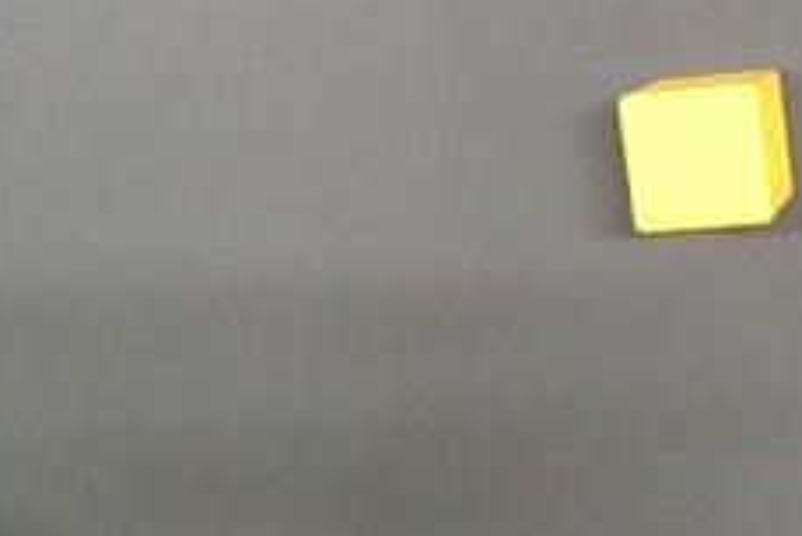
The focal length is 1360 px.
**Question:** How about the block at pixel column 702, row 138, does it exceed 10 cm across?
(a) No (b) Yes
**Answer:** a

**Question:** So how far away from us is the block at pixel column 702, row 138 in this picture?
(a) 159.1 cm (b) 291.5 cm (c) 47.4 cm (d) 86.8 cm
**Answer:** c

